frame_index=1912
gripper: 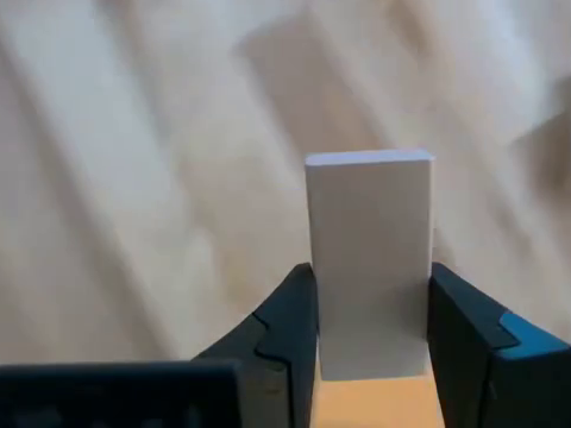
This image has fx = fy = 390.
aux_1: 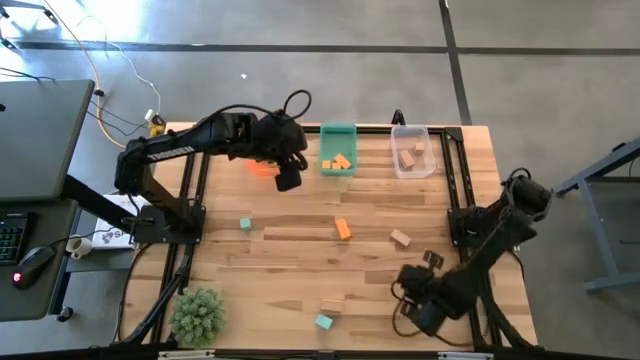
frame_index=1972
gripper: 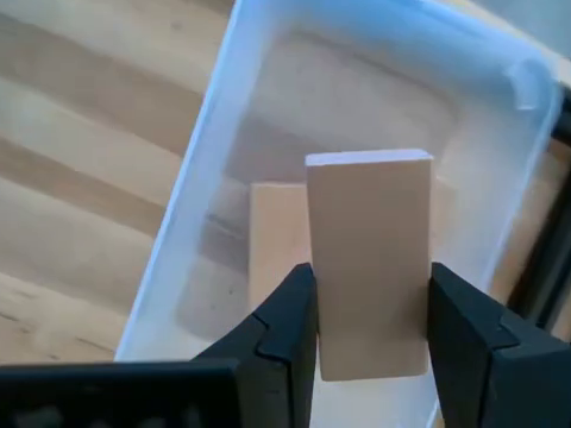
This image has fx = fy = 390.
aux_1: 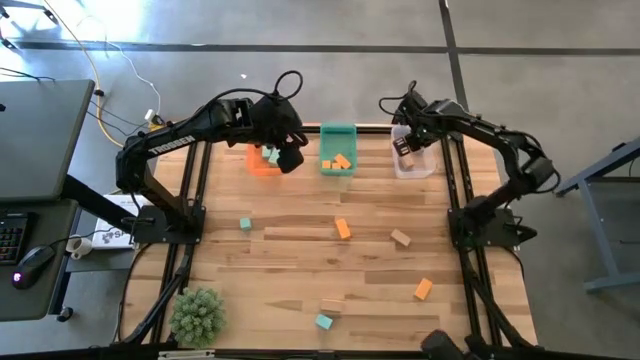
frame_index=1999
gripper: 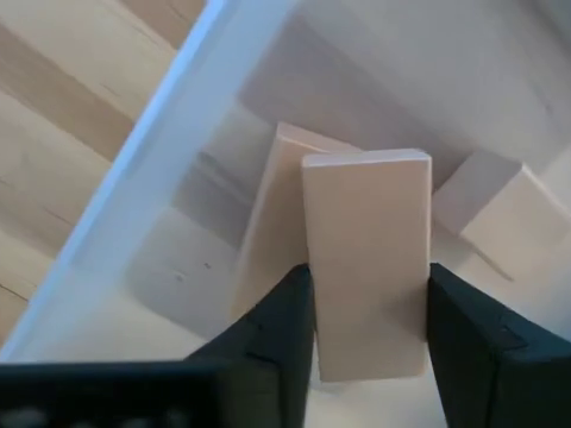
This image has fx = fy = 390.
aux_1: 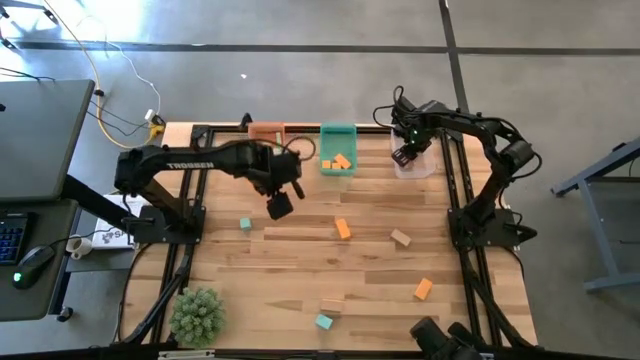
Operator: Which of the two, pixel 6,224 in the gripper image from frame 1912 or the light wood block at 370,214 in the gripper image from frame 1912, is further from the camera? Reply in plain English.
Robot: I think pixel 6,224 in the gripper image from frame 1912.
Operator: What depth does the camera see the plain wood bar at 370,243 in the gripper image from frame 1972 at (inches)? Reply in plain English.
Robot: 3.7 inches, roughly.
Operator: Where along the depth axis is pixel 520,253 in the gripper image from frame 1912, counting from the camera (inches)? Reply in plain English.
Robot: It's 7.1 inches away.
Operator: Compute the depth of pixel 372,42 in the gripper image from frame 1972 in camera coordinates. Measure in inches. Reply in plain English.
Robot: About 7.8 inches from the camera.
